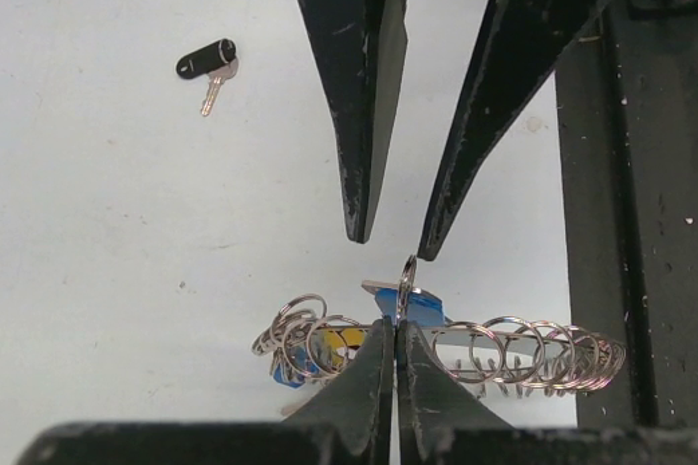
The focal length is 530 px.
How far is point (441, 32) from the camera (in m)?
0.38
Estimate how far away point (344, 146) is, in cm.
12.6
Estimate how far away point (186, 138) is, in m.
0.38
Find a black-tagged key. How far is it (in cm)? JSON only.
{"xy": [201, 62], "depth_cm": 39.2}
